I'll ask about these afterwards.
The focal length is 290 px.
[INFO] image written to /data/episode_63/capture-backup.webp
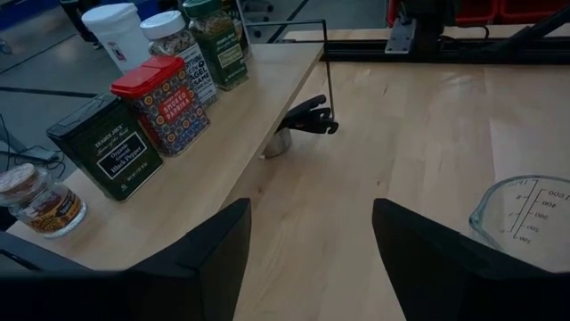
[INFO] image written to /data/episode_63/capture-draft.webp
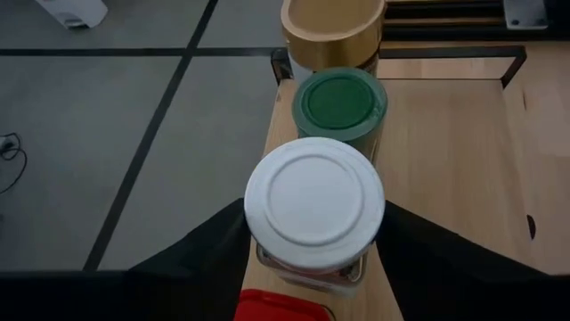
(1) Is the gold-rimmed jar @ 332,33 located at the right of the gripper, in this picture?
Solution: yes
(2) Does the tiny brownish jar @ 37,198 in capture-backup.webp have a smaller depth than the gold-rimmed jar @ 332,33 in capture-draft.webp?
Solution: no
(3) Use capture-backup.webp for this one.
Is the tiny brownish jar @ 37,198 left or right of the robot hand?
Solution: left
